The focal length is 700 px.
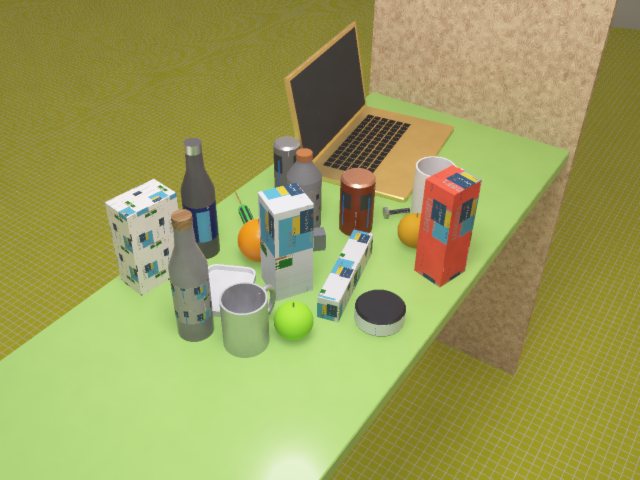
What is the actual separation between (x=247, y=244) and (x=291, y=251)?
123mm

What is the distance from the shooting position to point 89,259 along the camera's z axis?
8.201 ft

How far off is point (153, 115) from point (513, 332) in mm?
2081

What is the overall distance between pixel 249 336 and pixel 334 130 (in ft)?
2.261

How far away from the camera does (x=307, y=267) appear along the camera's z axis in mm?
1204

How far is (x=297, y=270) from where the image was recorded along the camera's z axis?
1.197 m

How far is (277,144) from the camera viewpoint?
1.377 metres

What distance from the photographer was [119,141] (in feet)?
10.351

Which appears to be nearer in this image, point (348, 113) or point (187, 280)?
point (187, 280)

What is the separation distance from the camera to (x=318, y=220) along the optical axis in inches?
54.01

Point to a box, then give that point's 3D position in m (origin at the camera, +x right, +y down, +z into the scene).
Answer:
(143, 234), at (-0.291, -0.009, 1.162)

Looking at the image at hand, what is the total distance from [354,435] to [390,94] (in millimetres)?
1072

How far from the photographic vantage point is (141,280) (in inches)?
47.47

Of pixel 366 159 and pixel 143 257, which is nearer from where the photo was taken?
pixel 143 257

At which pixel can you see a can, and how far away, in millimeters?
(380,312), 1150 millimeters

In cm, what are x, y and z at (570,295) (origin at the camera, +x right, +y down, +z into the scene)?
(84.9, 18.8, 238.7)

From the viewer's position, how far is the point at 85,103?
11.283ft

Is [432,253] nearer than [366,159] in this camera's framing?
Yes

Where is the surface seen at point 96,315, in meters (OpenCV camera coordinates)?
(-0.376, 0.127, 1.184)
